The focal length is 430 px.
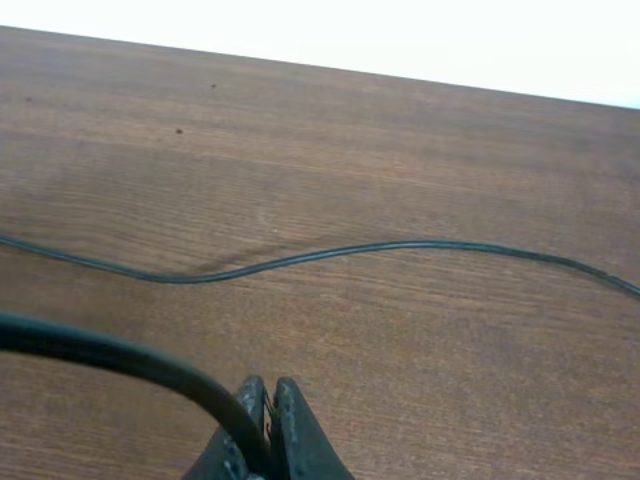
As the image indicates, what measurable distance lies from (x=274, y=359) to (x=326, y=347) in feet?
0.09

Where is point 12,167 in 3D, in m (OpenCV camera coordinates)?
(-0.204, -0.048, 0.266)

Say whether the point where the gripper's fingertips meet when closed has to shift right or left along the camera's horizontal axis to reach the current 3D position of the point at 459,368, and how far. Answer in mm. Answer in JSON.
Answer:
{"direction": "right", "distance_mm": 80}

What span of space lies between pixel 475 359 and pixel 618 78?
320mm

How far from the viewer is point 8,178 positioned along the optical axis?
25.9 centimetres

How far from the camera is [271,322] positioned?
8.86 inches

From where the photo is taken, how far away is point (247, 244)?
0.26 meters

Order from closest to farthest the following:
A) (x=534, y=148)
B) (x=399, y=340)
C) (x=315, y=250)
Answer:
(x=399, y=340)
(x=315, y=250)
(x=534, y=148)

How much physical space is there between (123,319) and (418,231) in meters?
0.18

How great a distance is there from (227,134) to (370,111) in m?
0.12

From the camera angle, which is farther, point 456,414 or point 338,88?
point 338,88

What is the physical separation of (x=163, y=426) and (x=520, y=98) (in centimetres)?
39.5

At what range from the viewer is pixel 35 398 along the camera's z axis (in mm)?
181

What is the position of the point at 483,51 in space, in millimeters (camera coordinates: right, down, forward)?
(140, -163, 389)

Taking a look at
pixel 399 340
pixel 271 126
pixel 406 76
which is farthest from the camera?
pixel 406 76

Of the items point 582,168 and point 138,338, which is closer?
point 138,338

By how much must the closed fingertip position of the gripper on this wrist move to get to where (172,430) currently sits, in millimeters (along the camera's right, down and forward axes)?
(-54, 49, 89)

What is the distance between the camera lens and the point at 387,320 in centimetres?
23.7

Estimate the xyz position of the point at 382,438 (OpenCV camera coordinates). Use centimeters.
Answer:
(2.7, 8.9, 19.8)

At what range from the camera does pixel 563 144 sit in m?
0.37

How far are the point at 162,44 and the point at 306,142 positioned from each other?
7.31 inches

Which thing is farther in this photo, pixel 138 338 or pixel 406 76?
pixel 406 76

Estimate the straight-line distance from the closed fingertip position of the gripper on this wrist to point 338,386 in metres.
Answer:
0.12

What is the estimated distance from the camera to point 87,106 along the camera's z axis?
1.041 ft

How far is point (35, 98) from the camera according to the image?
31.4cm

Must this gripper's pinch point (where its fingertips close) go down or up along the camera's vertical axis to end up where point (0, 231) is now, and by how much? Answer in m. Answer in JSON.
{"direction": "up", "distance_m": 0.040}

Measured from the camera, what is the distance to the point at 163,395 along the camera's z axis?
0.630 ft
